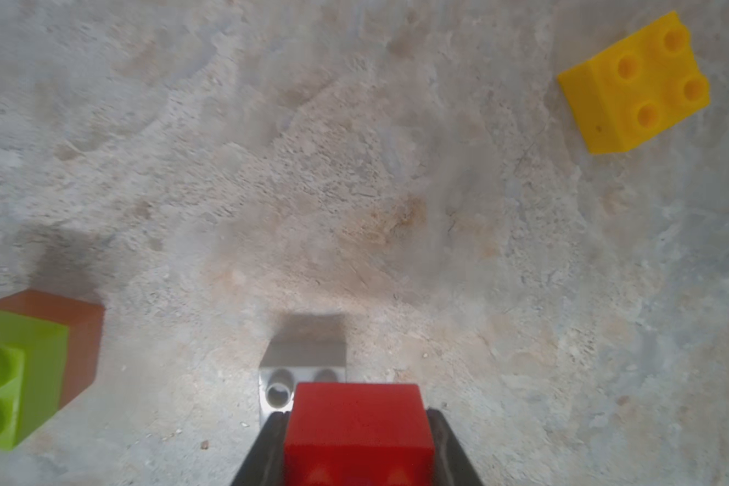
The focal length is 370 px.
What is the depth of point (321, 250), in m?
0.149
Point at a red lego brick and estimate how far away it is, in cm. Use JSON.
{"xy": [359, 446], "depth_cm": 7.2}
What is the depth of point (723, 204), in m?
0.148
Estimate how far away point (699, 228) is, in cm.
14.9
